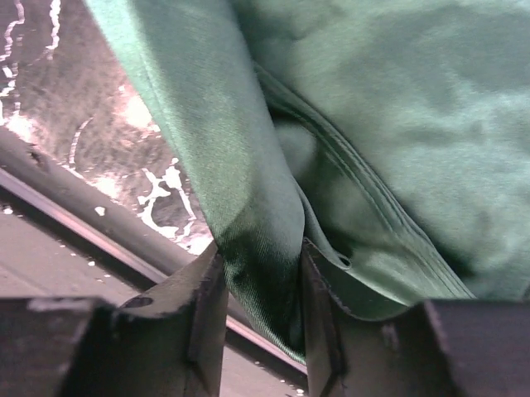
gripper axis vs the green cloth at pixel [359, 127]: inside 4.2 cm?
nope
What's the approach distance from the fingertips to the green cloth (centimetres)?
2 cm
